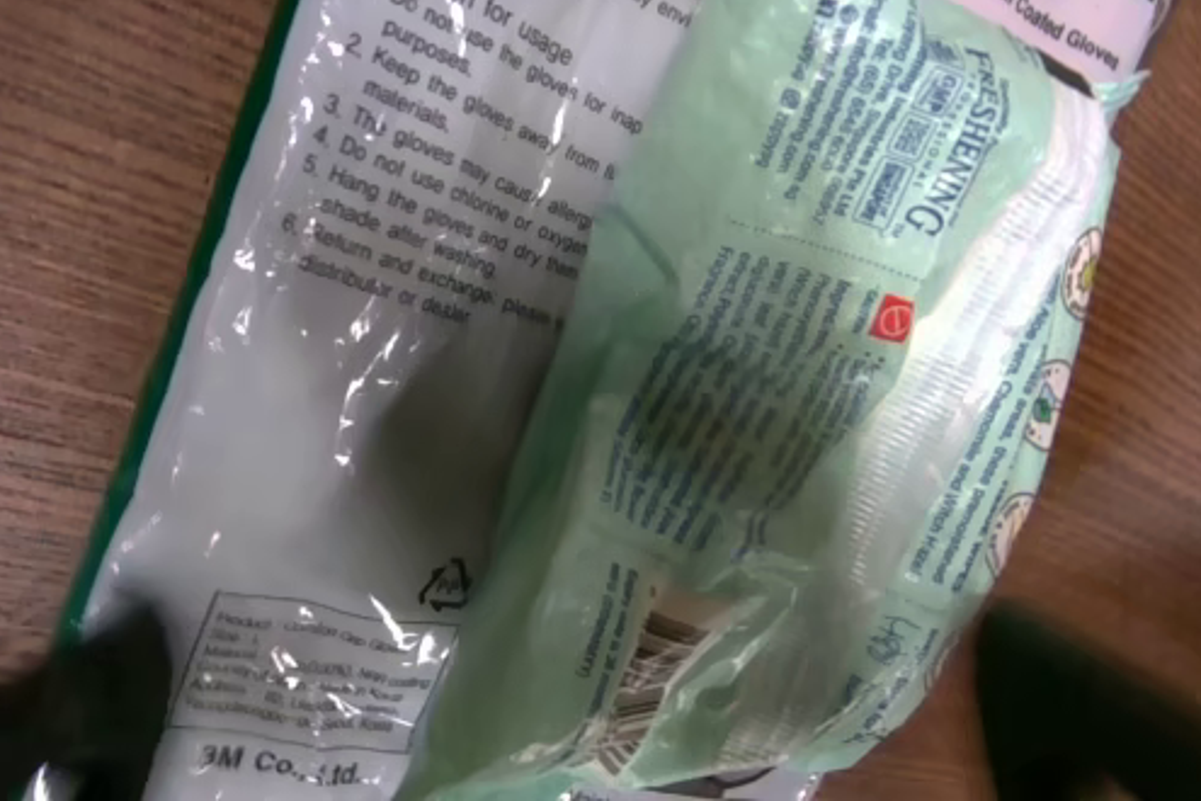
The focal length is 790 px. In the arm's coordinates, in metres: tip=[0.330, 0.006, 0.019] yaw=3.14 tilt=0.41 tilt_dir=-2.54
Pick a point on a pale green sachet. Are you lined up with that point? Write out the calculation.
Pale green sachet: pixel (772, 462)
Where the gripper would land: (570, 644)
Error right in the image ~ 0.025 m
Error up in the image ~ 0.022 m
Image right, in the arm's axes = (cos(yaw), sin(yaw)) = (cos(3.14), sin(3.14)) = (-1.000, 0.002)
Image up, in the arm's axes = (-sin(yaw), cos(yaw)) = (-0.002, -1.000)
Move = error right * image right + error up * image up = 0.025 * (-1.000, 0.002) + 0.022 * (-0.002, -1.000) = (-0.025, -0.022) m
Goal = tip + move = (0.330, 0.006) + (-0.025, -0.022) = (0.305, -0.016) m
Length of the move = sqrt((-0.025)**2 + (-0.022)**2) = 0.033 m
Lined up (within 0.02 m)? 0.033 >= 0.02, so no
